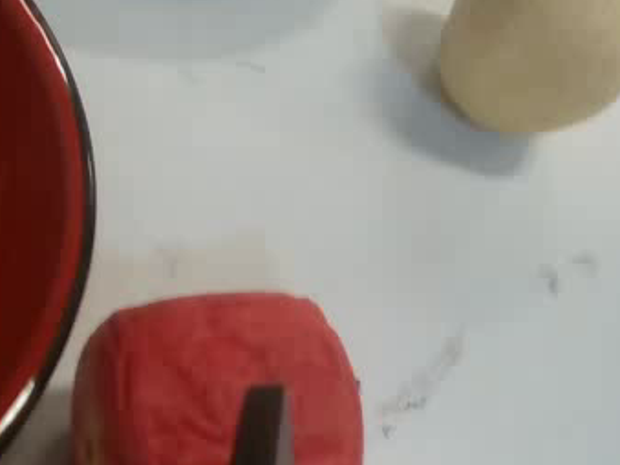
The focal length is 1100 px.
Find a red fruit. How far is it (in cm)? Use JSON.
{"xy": [167, 374], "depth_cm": 24.9}
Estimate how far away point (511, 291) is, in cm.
39.0
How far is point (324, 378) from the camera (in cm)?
26.0
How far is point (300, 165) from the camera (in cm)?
37.6
